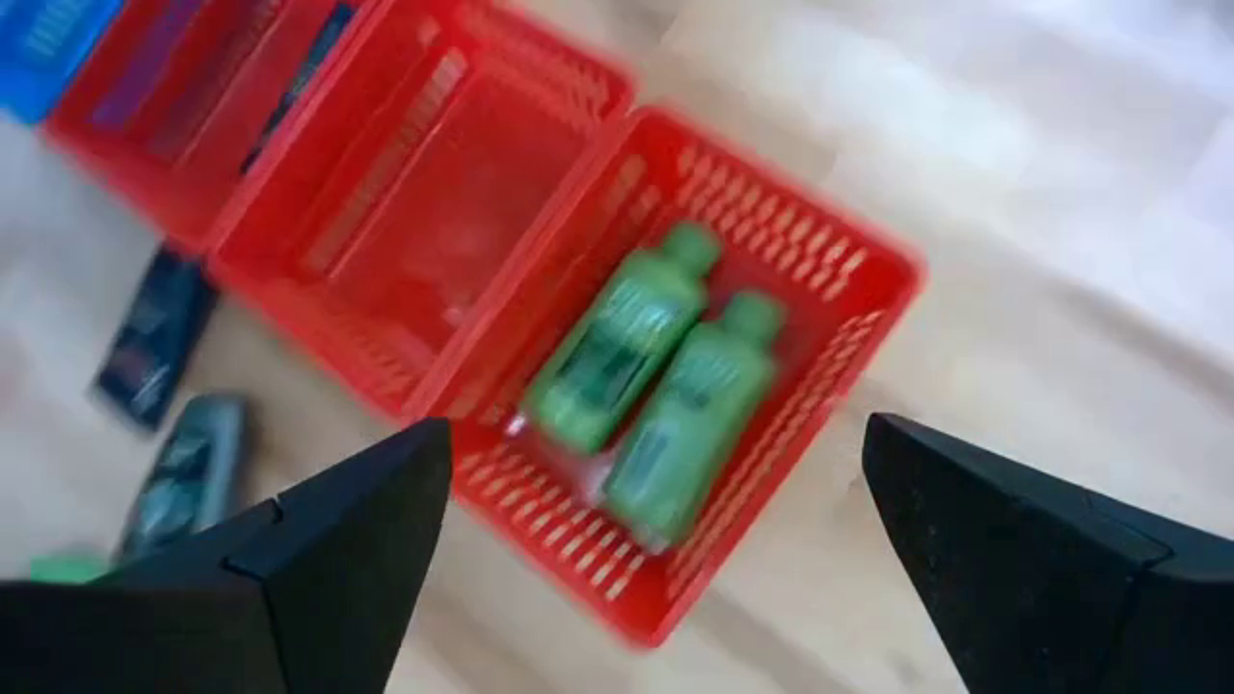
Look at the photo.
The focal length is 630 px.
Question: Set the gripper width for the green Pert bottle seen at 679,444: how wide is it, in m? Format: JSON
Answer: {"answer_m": 0.03}

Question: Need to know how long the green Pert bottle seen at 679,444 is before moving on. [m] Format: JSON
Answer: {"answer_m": 0.10}

